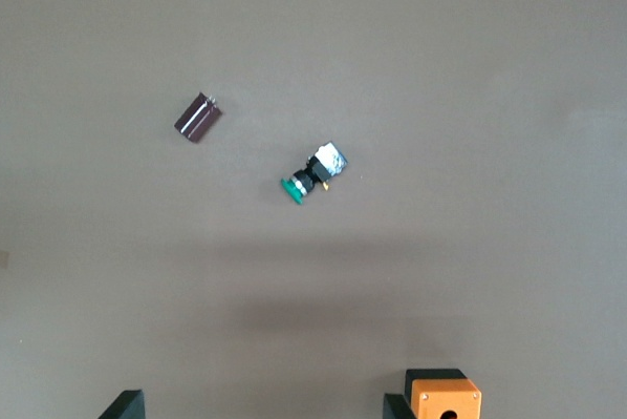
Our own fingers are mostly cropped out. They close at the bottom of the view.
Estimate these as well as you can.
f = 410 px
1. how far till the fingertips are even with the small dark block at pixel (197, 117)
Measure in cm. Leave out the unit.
33.3
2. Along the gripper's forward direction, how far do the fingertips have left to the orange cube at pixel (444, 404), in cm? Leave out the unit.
32.1
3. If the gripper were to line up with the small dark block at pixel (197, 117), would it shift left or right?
left
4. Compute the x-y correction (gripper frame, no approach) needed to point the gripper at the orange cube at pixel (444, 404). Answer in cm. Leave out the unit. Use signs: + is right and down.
[+20.1, +16.7]
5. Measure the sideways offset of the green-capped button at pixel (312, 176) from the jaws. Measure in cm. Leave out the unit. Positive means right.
+3.7
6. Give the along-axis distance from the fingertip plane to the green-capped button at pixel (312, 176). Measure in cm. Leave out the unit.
33.8
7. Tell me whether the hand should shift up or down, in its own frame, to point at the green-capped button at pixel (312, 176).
up
